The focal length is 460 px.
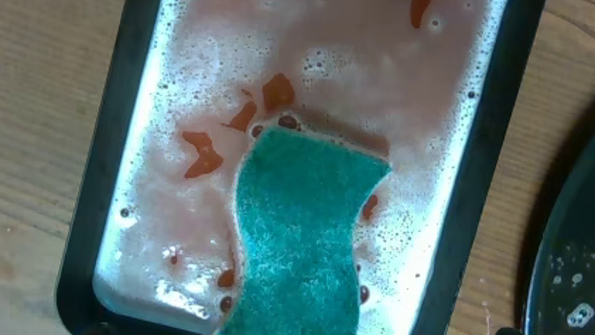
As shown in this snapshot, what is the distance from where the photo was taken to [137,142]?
9.42 inches

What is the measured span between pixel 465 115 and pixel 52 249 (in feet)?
0.776

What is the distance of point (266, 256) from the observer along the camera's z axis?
22.8cm

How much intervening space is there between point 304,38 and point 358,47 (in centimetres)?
2.9

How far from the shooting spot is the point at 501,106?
0.238 meters

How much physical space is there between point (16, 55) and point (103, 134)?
7.6 cm

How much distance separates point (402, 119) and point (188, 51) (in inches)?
4.61

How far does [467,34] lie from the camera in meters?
0.246

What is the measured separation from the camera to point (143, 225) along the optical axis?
0.791ft

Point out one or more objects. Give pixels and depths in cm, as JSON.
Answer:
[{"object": "teal sponge", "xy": [301, 252], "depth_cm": 22.8}, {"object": "foamy small tray", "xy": [475, 202], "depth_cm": 24.0}]

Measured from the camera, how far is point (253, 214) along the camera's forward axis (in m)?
0.228

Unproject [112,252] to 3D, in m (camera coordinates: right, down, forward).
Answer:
(-0.097, 0.045, 0.240)

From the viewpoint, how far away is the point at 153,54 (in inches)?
9.38

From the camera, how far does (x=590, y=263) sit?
0.846 ft

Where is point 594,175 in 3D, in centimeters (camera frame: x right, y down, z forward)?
(16.8, 0.5, 25.5)

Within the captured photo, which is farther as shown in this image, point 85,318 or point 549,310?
point 549,310
